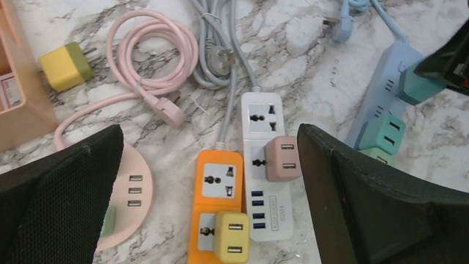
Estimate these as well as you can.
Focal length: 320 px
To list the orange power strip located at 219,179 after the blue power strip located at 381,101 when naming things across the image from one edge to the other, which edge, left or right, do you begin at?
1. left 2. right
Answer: 2
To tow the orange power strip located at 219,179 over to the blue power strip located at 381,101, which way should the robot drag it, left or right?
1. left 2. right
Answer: 2
